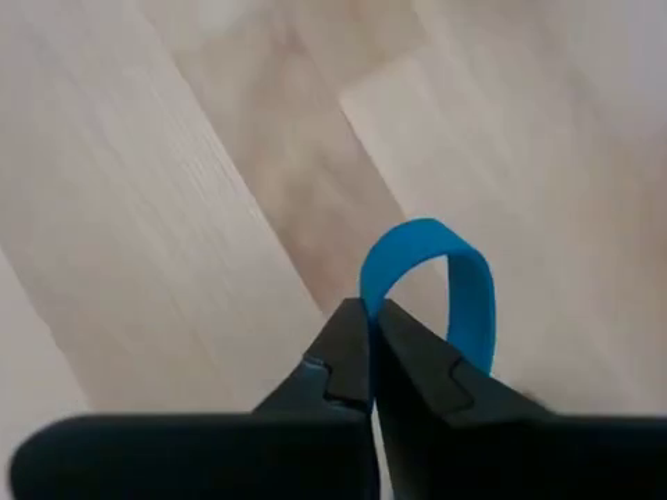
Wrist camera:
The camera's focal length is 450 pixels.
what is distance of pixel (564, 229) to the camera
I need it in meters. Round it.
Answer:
0.19
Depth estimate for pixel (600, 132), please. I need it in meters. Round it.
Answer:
0.19
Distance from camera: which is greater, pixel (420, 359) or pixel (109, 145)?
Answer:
pixel (109, 145)
